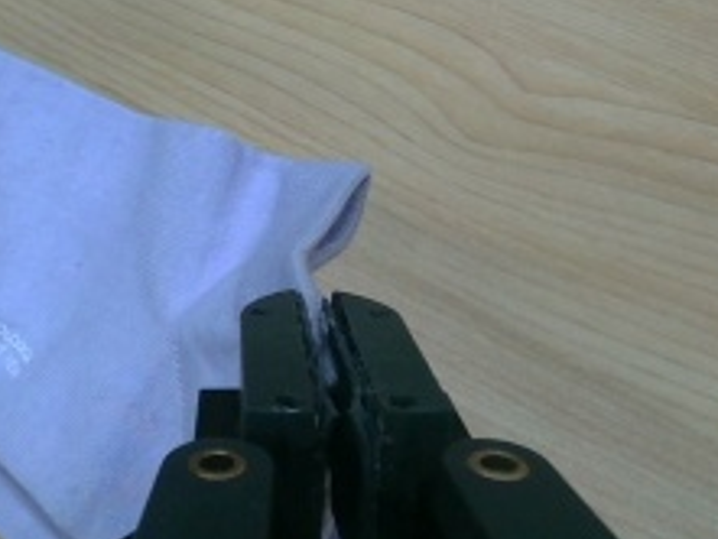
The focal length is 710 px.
camera depth of pixel (177, 413):
11.3 cm
which farther pixel (277, 147) vs pixel (40, 456):
pixel (277, 147)
direct distance the sock located at (37, 290)–pixel (40, 456):
3.8 cm
pixel (284, 225) camera depth:
12.4 cm
the sock located at (37, 290) distance from lens:
14.1 cm
